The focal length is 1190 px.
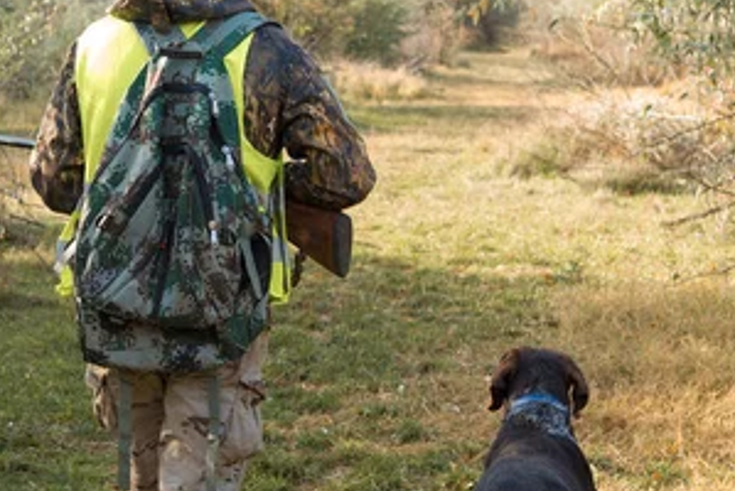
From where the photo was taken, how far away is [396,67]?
35736mm

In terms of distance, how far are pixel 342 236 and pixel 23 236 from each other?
737 centimetres

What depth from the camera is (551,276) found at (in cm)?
999

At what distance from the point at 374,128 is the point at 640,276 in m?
13.4

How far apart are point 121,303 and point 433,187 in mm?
12418

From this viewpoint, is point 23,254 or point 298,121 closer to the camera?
point 298,121

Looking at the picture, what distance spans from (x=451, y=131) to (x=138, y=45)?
762 inches

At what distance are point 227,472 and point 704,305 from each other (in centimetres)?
563

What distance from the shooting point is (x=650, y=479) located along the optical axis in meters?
5.47

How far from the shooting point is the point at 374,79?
97.1 ft

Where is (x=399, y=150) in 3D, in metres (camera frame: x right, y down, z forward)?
(0.50, -1.52, 19.40)

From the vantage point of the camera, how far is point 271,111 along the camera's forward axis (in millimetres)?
3307

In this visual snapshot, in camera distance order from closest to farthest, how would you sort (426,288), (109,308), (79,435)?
(109,308)
(79,435)
(426,288)

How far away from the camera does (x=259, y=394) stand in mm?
3480

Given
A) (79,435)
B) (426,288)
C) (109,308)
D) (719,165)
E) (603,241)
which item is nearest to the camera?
(109,308)

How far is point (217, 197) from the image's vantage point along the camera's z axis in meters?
3.18

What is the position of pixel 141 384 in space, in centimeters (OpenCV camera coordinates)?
(-67, 41, 348)

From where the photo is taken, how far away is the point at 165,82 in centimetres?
318

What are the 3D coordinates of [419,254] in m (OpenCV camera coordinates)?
(0.47, 0.08, 11.15)

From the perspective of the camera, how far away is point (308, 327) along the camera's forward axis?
8.60 metres

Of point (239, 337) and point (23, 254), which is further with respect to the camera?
point (23, 254)

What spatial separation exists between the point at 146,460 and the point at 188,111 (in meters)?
1.14
